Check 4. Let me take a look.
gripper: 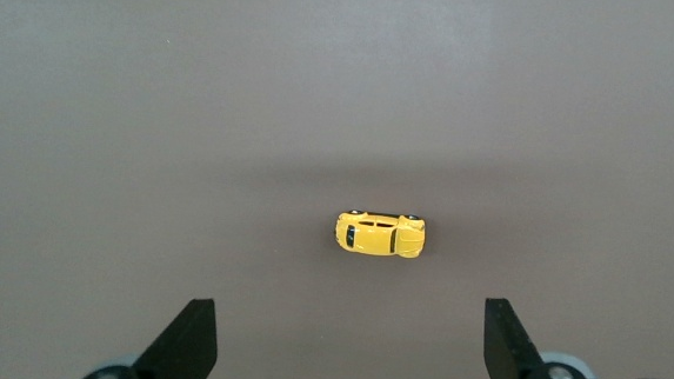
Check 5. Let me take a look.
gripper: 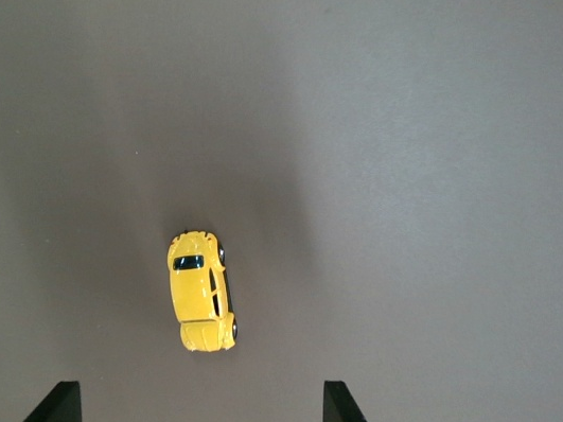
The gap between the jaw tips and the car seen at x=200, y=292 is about 165 millimeters.
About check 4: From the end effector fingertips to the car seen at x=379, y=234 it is 361 millimeters.
